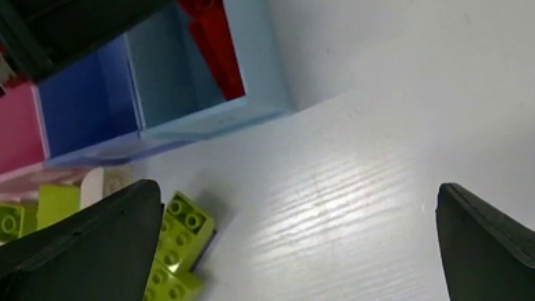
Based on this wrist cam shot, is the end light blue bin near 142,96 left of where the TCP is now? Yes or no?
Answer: Yes.
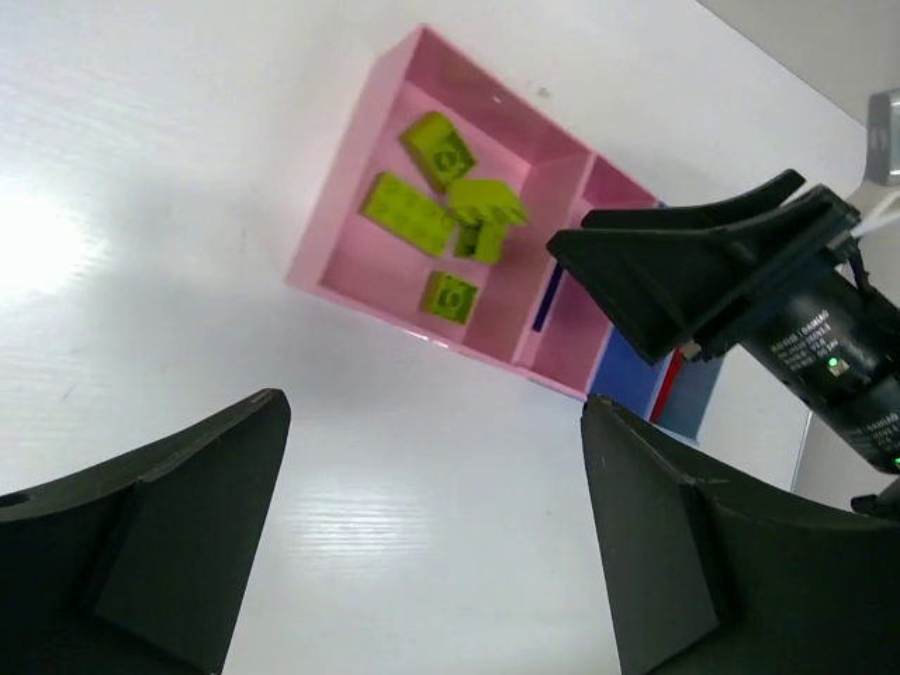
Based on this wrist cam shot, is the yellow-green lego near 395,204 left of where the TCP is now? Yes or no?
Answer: Yes.
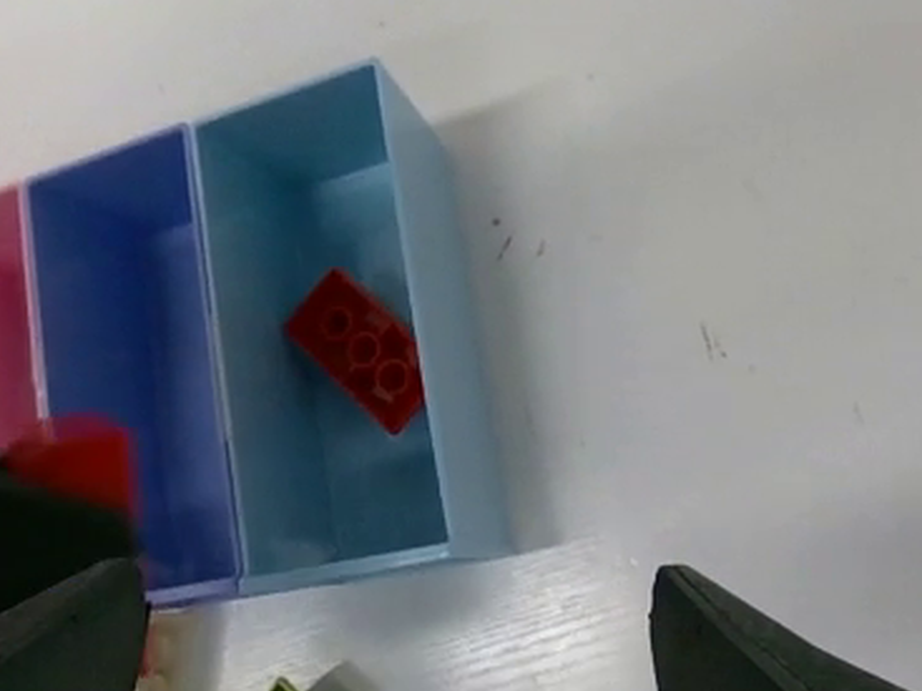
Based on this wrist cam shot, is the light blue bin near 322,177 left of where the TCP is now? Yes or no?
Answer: Yes.
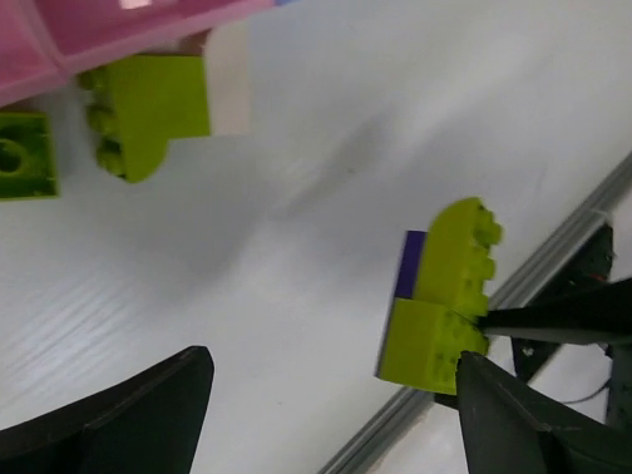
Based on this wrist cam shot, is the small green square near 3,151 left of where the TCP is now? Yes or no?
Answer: Yes.
